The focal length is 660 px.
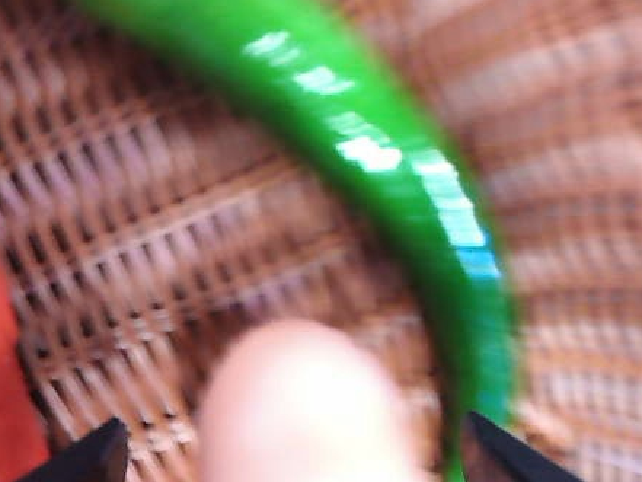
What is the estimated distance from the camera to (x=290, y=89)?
0.12 metres

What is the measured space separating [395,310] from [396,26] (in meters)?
0.06

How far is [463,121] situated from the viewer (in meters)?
0.15

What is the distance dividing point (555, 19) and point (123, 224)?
95 millimetres

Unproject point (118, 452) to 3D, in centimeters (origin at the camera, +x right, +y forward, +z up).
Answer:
(-3.6, 11.4, -3.7)

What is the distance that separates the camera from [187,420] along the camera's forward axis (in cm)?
14.9

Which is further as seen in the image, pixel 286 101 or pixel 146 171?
pixel 146 171

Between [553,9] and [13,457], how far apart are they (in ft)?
0.42

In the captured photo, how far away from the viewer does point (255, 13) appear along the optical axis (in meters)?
0.11

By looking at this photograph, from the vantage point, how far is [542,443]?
16.8 cm

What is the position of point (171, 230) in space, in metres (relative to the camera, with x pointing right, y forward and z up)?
(-0.033, 0.146, 0.002)

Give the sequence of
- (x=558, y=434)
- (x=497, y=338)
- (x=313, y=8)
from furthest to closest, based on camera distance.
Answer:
(x=558, y=434) → (x=497, y=338) → (x=313, y=8)

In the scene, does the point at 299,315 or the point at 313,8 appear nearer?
the point at 313,8

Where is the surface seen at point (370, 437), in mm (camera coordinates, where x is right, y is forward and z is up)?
(9, 123, -37)

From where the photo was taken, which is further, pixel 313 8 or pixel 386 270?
pixel 386 270

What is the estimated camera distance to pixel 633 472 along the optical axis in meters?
0.16

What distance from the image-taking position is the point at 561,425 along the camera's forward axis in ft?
0.54

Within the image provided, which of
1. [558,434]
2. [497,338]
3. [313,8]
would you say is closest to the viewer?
[313,8]

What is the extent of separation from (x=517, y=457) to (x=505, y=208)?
0.199ft

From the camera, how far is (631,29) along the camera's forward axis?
0.380 feet

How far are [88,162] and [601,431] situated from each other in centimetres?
13.3

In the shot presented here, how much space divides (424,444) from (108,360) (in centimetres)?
7.8

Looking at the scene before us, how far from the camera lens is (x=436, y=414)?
15.8 centimetres
